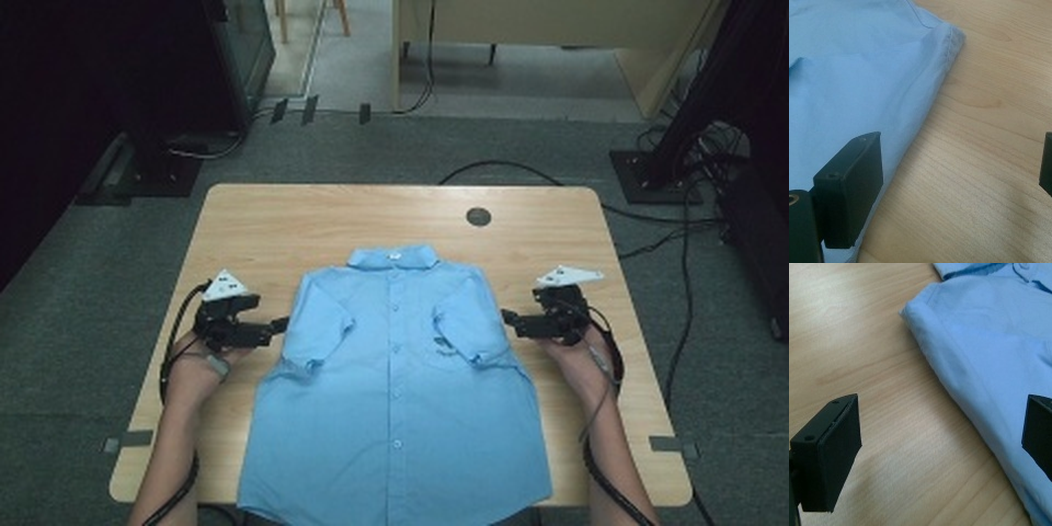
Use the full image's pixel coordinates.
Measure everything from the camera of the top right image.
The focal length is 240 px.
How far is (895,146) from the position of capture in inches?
4.79

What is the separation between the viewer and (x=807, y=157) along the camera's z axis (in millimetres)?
131

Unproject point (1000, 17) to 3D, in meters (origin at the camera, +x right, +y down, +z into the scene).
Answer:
(0.065, -0.093, 0.188)

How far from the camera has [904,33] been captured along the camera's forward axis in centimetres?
17.6

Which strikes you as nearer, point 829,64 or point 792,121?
point 792,121

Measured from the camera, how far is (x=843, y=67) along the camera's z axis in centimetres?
16.5

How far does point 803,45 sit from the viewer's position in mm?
185

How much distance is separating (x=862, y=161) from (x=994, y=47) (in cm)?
13.7

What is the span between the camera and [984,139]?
0.443ft

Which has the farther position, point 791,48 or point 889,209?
point 791,48

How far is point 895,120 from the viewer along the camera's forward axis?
0.128 m

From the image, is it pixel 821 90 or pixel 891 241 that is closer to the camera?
pixel 891 241

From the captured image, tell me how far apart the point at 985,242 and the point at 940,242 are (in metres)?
0.021

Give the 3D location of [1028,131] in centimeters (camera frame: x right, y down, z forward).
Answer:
(6.3, 0.0, 13.4)

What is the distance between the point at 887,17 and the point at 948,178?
0.136 meters

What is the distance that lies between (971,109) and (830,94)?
0.088 meters

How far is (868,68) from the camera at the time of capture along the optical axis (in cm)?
16.2
